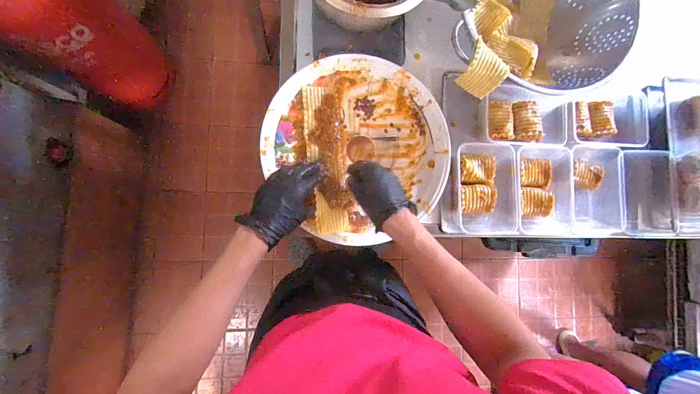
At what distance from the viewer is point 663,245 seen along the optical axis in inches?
54.48

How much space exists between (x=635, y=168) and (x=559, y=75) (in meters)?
0.309

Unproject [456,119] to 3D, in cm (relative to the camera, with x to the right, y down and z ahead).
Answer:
(21.9, -15.9, 61.7)

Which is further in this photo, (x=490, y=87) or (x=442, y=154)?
(x=442, y=154)

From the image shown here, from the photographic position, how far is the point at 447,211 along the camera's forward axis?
0.597 m

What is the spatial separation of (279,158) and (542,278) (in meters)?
1.545

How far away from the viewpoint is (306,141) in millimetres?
563

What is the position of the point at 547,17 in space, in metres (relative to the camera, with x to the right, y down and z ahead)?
(0.416, -0.378, 0.630)

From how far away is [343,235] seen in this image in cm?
55.4

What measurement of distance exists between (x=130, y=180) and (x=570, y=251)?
5.047 feet

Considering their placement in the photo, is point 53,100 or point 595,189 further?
point 53,100

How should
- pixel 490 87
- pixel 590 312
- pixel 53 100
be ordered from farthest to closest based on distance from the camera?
pixel 590 312, pixel 53 100, pixel 490 87

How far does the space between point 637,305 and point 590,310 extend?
0.203m

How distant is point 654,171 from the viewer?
648 mm

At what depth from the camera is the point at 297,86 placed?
0.559 meters

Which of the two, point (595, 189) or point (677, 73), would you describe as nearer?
point (595, 189)

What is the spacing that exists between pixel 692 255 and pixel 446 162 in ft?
5.038

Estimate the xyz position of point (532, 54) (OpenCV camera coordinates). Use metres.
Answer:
(0.352, -0.276, 0.577)

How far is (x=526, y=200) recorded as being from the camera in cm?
59.5

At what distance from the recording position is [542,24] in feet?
2.093

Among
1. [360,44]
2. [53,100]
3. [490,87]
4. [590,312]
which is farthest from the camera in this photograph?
[590,312]

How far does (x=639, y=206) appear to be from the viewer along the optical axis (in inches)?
26.00

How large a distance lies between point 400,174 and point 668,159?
564 mm
